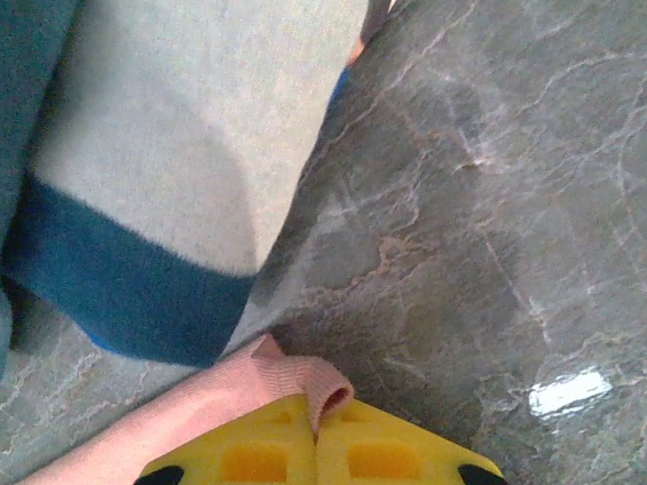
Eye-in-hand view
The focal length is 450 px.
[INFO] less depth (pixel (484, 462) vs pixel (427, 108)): pixel (484, 462)
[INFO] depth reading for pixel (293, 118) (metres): 0.067
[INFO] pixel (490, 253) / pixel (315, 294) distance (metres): 0.043
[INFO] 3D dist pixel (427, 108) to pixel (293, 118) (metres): 0.044
